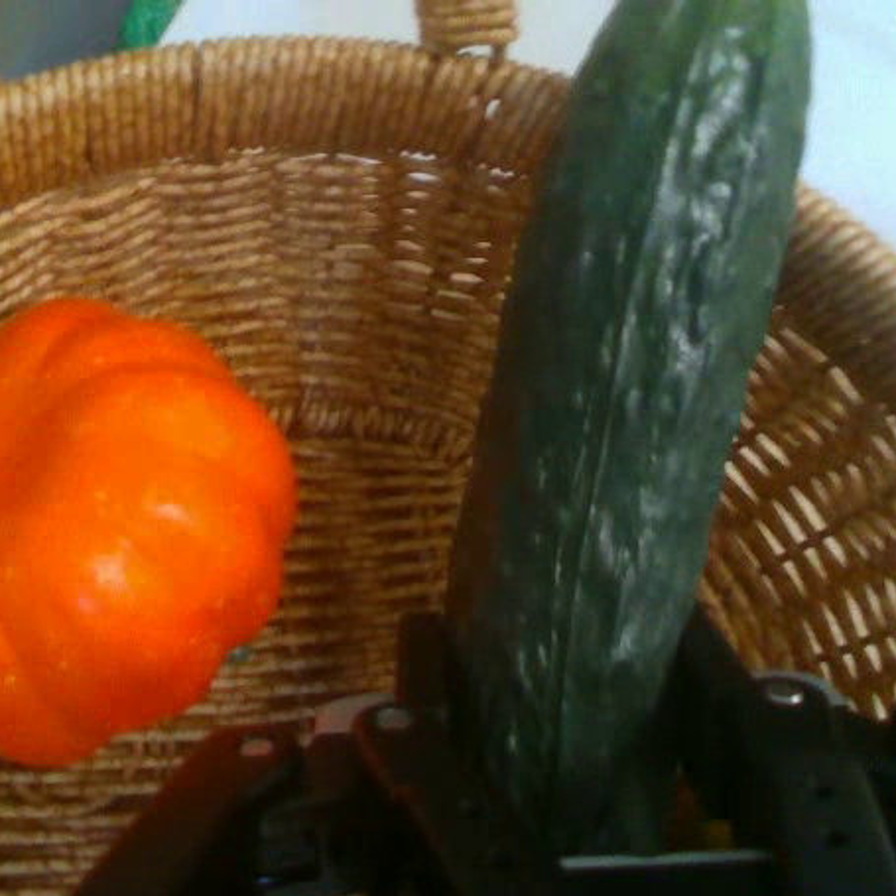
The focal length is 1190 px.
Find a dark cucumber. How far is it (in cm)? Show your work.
Location: (652, 245)
Endpoints: (491, 385), (732, 437)
Apparent size = sqrt((732 - 491)^2 + (437 - 385)^2) = 247 px
True size: about 3.0 cm
Distance = focal length * true size / apparent size = 1190 * 3.0 / 247 = 14.5 cm
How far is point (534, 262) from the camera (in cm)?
15.1
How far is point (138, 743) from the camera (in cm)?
23.1
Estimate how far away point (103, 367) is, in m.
0.194
